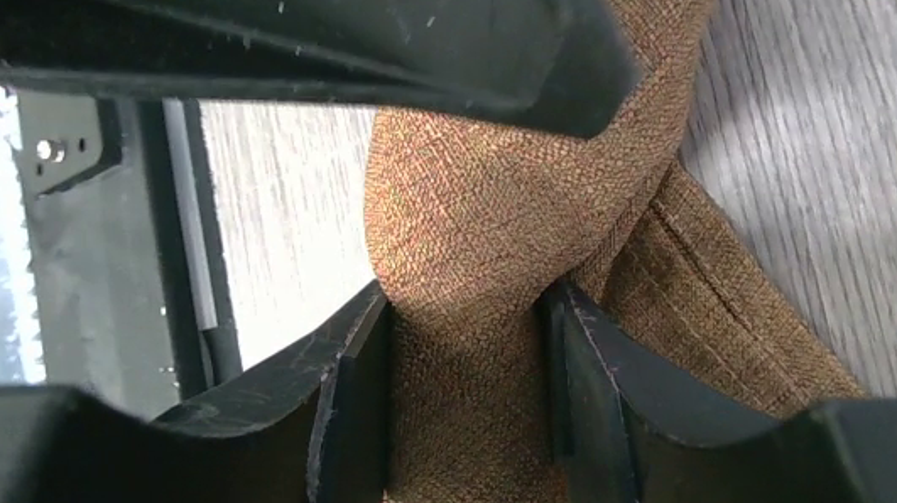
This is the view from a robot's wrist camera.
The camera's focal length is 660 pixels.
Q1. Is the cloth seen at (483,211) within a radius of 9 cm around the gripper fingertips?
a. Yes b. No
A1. a.

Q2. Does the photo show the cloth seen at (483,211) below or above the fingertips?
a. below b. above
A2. b.

